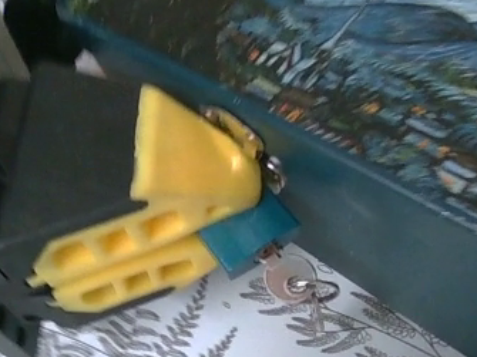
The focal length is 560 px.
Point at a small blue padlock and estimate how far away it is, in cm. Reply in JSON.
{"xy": [254, 238], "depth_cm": 14.8}
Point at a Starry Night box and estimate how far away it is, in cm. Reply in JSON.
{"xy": [436, 104], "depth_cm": 12.1}
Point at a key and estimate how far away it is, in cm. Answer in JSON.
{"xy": [289, 282], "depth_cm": 20.8}
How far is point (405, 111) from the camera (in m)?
0.123
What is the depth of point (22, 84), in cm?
15.2
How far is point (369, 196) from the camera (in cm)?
12.9
